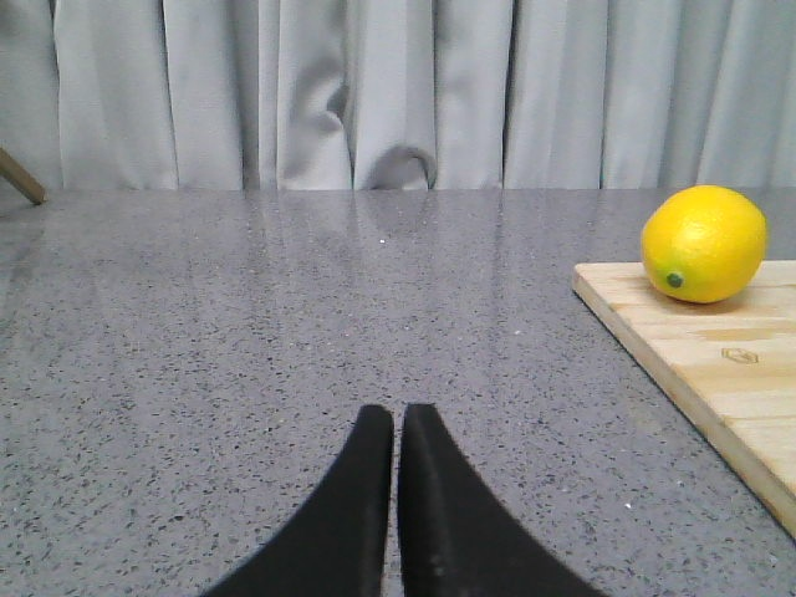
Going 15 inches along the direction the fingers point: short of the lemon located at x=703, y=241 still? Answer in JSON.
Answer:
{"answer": false}
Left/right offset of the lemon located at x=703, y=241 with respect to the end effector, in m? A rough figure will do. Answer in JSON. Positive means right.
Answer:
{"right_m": 0.17}
